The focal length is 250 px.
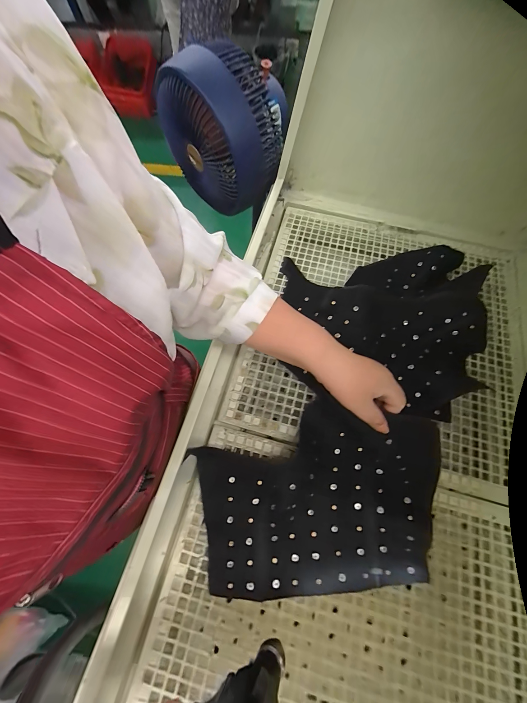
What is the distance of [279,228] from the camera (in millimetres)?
496

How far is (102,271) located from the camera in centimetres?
16.1

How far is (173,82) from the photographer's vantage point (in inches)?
15.80

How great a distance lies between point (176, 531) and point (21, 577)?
0.614 ft

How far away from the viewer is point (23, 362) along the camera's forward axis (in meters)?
0.128

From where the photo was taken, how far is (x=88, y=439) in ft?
0.523

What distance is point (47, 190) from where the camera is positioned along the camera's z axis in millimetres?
131

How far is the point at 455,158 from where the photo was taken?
0.519m

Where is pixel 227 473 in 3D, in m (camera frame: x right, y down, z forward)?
(-0.049, 0.164, 0.341)

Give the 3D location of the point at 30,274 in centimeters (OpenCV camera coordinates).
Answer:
(-11.1, -3.7, 12.1)

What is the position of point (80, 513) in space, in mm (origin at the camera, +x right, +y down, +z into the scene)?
(-129, 114, 179)

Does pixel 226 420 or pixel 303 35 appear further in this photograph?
pixel 303 35

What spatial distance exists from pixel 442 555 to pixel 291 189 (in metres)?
0.638

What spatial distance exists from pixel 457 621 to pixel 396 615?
0.069m

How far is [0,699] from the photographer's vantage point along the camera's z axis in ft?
1.577

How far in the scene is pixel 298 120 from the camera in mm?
433

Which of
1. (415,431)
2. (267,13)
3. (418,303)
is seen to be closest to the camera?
(415,431)

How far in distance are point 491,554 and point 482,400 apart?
7.65 inches

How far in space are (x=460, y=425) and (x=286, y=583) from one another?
12.33 inches

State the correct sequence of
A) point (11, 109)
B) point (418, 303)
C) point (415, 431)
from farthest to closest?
point (418, 303)
point (415, 431)
point (11, 109)

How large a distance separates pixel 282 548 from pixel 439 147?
0.740 m

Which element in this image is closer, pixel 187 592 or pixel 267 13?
pixel 187 592

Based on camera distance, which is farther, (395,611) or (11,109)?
(395,611)
